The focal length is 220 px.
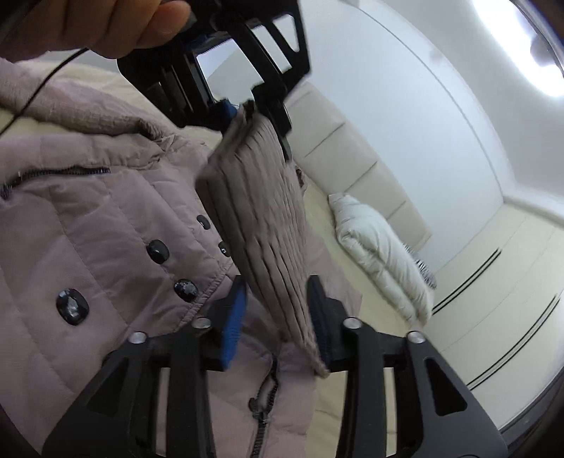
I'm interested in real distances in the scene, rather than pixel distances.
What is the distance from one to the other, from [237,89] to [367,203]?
6.185 feet

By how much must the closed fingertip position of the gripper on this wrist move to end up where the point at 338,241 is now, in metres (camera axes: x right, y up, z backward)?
(0.345, -0.036, -1.041)

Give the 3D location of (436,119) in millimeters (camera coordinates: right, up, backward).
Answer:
(1807, 1226, -1715)

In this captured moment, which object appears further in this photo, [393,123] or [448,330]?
[393,123]

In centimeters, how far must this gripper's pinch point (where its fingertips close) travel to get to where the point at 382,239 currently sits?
124.9

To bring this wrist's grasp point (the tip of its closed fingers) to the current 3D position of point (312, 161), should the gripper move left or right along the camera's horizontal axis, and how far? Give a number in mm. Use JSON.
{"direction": "right", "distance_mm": 349}

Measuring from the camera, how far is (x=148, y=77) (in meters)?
0.104

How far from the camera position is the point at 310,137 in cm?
197.5

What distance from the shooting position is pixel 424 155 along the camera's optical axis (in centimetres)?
185.8

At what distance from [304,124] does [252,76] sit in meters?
0.873

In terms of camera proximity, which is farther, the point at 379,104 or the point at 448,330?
the point at 379,104

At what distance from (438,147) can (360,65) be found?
4.107 feet

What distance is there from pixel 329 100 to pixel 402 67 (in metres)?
1.075

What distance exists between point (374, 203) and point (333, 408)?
198.0cm

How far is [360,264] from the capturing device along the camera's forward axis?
1.169 metres

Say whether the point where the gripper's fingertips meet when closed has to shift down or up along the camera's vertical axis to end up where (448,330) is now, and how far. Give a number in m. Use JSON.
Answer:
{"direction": "down", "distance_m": 0.956}

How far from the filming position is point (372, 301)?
3.497 feet

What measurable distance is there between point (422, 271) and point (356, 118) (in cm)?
160.6

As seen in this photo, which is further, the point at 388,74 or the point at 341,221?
the point at 388,74

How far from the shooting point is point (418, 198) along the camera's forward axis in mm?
1994

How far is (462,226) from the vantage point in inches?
76.77

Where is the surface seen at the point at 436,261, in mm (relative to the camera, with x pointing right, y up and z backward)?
(1995, -419, -2144)

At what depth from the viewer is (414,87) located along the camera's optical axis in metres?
1.689

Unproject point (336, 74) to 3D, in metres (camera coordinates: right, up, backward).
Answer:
(0.649, 1.668, -1.860)

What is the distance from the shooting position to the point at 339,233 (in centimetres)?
116.4
